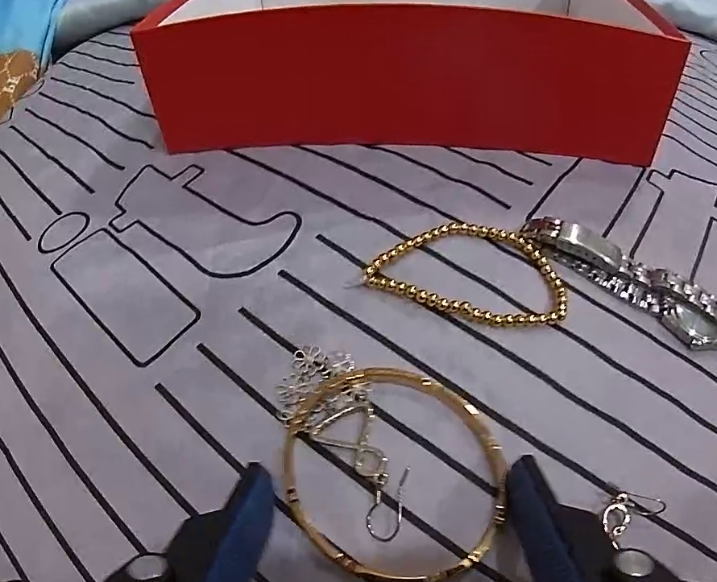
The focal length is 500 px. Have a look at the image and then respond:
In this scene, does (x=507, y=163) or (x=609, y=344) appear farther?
(x=507, y=163)

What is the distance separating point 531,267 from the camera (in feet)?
0.532

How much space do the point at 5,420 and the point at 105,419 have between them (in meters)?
0.045

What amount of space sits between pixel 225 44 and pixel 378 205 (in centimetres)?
9.0

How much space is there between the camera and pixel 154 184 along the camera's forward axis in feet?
0.676

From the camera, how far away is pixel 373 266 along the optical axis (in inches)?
6.32

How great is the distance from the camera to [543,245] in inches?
6.55

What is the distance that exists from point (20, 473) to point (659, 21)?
30.6 centimetres

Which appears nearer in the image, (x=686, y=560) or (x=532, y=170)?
(x=686, y=560)

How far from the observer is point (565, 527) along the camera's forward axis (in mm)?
81

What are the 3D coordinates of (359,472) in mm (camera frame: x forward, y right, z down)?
(122, 0, 47)

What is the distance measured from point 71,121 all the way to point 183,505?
0.834 ft

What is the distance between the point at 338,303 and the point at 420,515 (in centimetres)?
7.1

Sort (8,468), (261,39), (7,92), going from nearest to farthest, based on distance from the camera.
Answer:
(8,468)
(261,39)
(7,92)

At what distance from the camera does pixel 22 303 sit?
0.167 metres

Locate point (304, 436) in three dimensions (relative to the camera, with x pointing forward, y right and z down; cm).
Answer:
(13.0, -1.5, 3.9)

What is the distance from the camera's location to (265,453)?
127 mm

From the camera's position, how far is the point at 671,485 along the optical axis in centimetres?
11.0

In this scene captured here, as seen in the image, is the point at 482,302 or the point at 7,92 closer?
the point at 482,302

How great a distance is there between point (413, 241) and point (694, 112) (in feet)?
0.698

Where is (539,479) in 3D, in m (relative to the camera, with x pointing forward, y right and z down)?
(0.101, 0.041, 0.042)

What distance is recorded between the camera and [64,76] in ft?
1.058

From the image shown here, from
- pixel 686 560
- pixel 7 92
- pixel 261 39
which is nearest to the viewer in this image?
pixel 686 560
